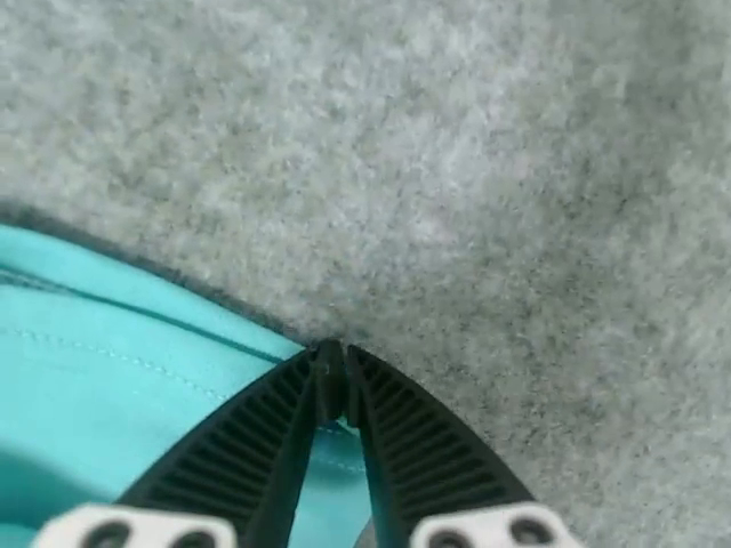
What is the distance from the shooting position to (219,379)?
134 mm

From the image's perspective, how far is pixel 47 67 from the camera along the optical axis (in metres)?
0.113

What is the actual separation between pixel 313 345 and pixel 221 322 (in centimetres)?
2.4

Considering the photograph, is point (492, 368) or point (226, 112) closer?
point (226, 112)

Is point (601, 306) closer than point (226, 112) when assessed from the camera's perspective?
No

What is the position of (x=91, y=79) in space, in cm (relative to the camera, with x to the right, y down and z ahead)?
(-6.3, -4.3, 11.5)

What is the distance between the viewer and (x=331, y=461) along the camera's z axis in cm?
14.1

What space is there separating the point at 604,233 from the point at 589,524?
88mm

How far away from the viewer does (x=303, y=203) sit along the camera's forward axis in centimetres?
12.8

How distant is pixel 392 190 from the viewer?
12.9 centimetres

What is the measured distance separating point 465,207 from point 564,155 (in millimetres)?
28

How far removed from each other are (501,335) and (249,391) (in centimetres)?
6.9

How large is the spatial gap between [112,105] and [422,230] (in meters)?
0.078

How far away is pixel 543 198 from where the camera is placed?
5.21 inches

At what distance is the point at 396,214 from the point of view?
0.130 m

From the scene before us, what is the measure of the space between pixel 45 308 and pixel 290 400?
6.6 cm

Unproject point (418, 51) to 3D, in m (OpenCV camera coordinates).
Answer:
(0.010, -0.052, 0.121)

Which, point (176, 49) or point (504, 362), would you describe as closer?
point (176, 49)

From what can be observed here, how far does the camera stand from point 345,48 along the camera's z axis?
119mm

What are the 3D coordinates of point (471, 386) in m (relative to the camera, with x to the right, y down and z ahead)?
(0.026, 0.031, 0.142)

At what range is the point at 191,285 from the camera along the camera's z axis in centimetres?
13.0
